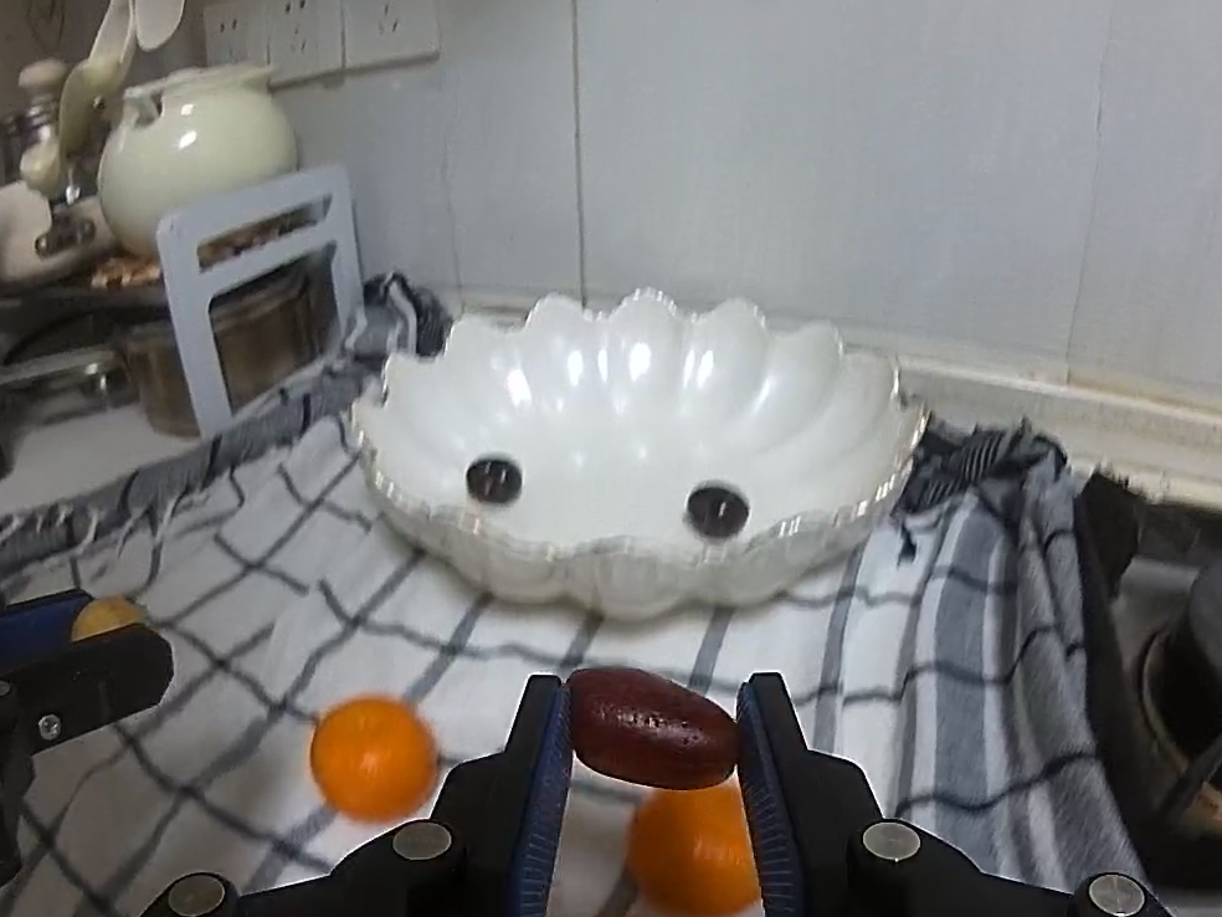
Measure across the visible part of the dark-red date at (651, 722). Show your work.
Actual size ≈ 1.9 cm
Edges: (639, 786), (661, 676)
Size in the image = √((661 - 639)² + (786 - 676)²) = 112 px
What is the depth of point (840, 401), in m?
0.429
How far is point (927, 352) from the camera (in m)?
0.479
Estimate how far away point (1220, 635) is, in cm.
23.4
